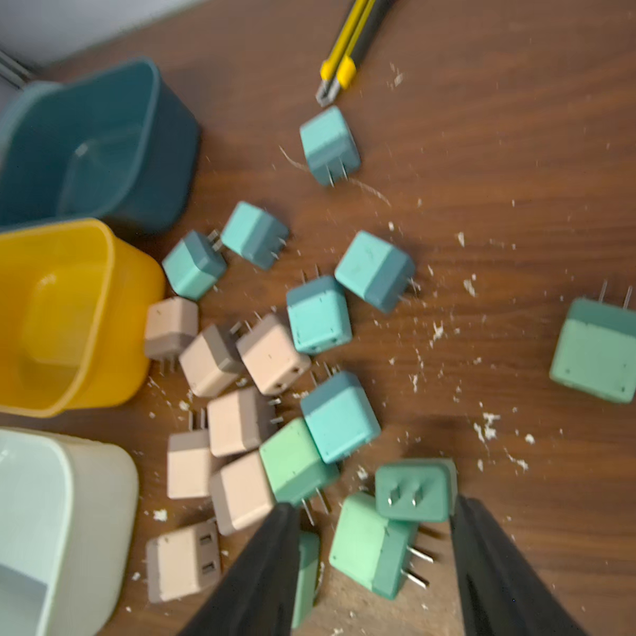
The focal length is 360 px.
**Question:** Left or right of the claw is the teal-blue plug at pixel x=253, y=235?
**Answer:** Left.

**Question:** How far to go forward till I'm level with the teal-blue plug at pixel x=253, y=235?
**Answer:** 10.1 in.

